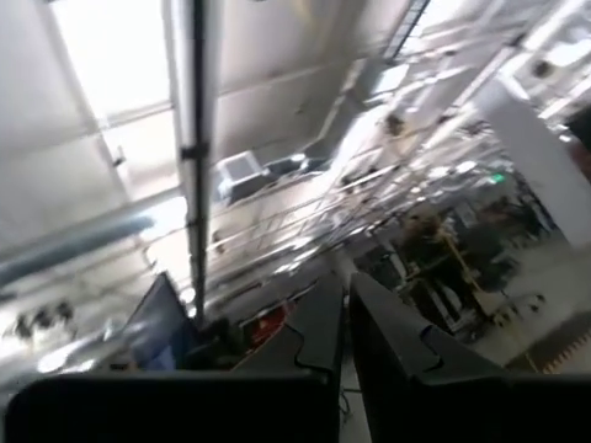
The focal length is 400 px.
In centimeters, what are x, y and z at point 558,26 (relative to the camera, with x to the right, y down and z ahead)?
(268.6, -199.5, 392.0)

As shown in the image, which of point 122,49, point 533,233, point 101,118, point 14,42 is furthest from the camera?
point 533,233

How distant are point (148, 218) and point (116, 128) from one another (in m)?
1.009

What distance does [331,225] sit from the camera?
18.377 feet

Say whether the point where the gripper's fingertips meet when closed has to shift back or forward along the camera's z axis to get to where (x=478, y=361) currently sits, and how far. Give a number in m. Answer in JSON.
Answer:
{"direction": "back", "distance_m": 0.048}

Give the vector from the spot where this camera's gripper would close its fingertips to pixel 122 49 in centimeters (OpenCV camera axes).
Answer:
(-95.1, -95.0, 206.5)

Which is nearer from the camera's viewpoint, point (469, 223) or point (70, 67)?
point (70, 67)

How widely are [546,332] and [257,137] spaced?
316.1 centimetres

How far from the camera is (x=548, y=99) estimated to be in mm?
4289

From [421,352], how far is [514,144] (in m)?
5.564

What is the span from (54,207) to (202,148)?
1305 mm

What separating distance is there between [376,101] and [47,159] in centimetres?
282.9

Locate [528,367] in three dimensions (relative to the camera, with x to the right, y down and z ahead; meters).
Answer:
(1.897, 1.187, 3.124)

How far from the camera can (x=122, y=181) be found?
3068 mm

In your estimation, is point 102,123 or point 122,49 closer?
point 122,49

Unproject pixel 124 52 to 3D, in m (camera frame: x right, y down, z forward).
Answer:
(-0.929, -0.923, 2.187)

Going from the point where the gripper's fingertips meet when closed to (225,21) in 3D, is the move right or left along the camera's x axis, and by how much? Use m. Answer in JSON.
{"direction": "left", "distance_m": 0.422}

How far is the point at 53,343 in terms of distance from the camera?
3.963 metres

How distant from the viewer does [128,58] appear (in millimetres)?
2233

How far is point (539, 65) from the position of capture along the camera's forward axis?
4.305 meters

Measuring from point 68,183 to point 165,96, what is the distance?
0.987m

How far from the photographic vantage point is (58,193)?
9.520ft

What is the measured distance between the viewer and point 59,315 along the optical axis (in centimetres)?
403.4

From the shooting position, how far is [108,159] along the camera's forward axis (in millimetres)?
2823

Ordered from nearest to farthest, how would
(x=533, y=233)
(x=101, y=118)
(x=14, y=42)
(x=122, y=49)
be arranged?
(x=14, y=42) → (x=122, y=49) → (x=101, y=118) → (x=533, y=233)

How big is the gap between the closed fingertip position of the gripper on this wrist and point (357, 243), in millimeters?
5458
